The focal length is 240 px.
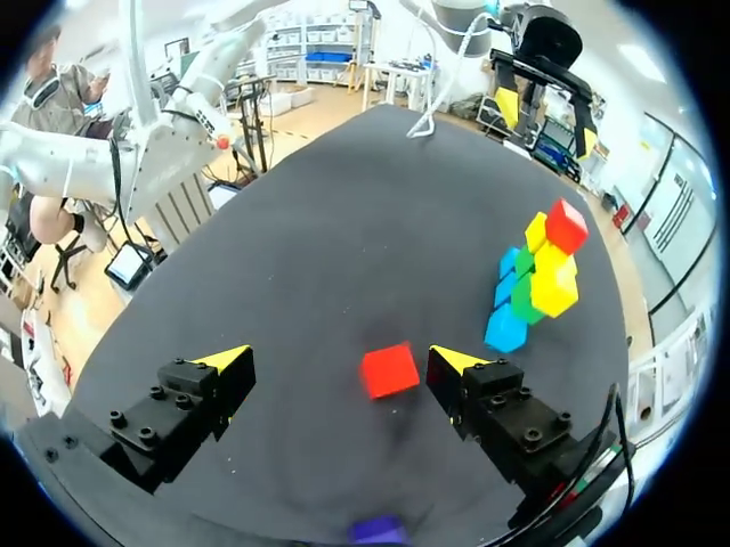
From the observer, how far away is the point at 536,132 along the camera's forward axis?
2.316 m

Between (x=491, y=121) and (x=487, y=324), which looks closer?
(x=487, y=324)

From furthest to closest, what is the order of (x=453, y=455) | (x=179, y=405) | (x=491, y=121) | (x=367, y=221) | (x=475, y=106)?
(x=475, y=106)
(x=491, y=121)
(x=367, y=221)
(x=453, y=455)
(x=179, y=405)

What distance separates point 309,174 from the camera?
1.046 ft

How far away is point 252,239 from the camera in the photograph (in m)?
0.241

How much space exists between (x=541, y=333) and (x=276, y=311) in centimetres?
27.3

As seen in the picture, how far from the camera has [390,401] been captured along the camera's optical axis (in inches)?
6.20

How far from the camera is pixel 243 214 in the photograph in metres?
0.263

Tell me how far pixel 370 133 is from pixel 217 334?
42.9 cm

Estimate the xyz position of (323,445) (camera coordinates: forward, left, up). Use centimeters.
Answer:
(13.5, 1.8, -12.7)

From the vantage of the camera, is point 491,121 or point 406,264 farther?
point 491,121

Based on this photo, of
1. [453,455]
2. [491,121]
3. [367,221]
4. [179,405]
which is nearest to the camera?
[179,405]

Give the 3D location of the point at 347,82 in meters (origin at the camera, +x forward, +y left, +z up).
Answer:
(3.357, 0.034, 3.215)

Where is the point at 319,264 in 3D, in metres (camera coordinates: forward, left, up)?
(0.228, 0.028, 0.000)

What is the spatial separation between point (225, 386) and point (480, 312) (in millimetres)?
220

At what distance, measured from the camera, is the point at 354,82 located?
3.212m

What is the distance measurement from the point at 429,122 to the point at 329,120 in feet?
7.374

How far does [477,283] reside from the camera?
22.8 centimetres

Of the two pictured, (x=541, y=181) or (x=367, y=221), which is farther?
(x=541, y=181)

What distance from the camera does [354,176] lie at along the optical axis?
1.057 ft

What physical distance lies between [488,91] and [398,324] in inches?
157.64

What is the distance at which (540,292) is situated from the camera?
14.1 cm

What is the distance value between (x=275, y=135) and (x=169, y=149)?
2.025m
